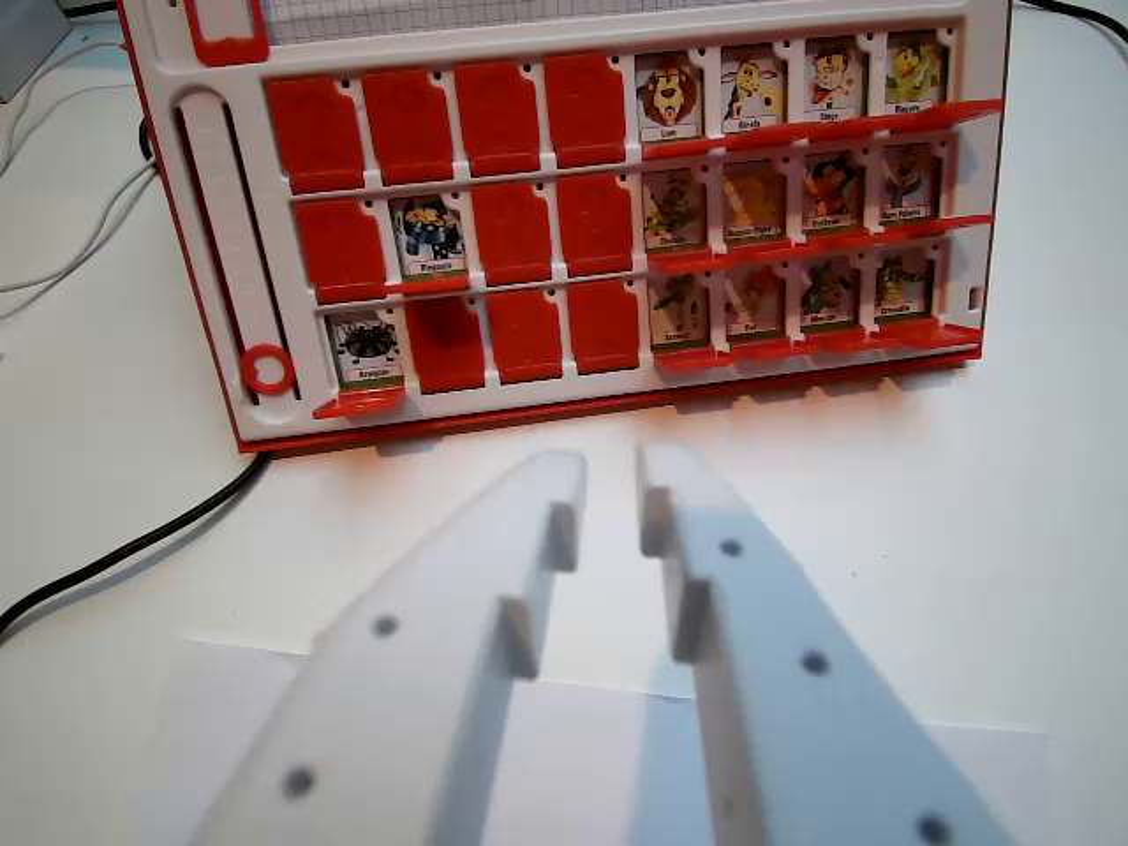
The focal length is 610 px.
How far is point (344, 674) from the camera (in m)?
0.061
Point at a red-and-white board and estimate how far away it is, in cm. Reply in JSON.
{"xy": [212, 265], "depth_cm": 22.1}
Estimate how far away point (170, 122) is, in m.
0.208
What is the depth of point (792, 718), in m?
0.056
